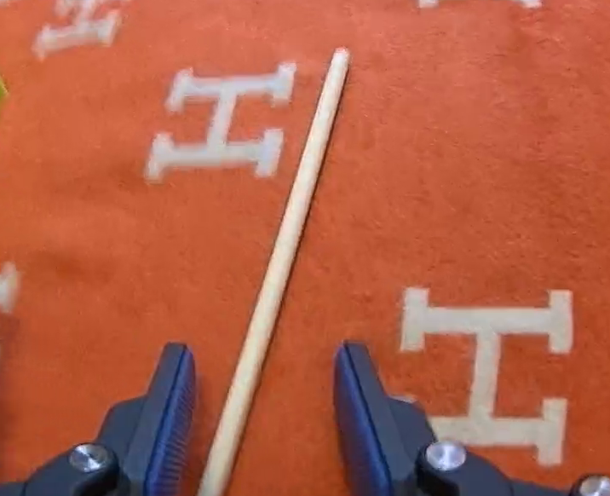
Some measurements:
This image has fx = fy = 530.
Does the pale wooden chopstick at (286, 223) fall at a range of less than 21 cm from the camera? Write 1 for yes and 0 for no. 1
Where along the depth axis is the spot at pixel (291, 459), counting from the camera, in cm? 12.3 cm
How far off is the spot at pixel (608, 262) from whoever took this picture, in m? 0.124 m
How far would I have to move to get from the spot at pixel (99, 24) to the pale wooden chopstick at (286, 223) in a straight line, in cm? 13.9 cm
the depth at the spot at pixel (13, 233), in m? 0.169 m
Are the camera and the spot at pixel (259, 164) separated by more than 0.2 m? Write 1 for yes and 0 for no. 0
